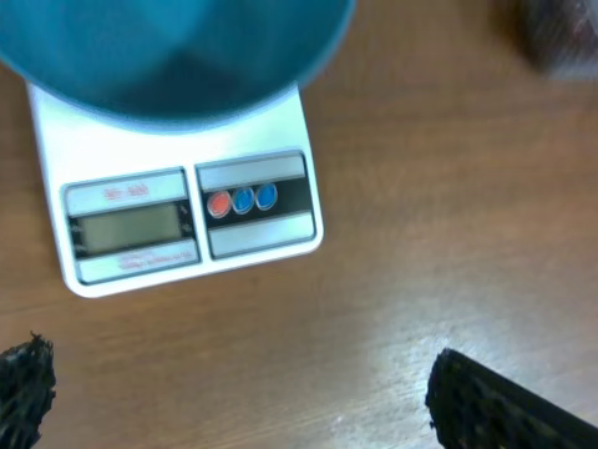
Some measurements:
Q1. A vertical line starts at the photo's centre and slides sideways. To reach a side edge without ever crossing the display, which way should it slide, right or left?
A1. Right

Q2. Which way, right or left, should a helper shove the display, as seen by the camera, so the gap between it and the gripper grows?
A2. Left

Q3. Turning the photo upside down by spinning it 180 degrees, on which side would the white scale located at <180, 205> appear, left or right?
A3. Right

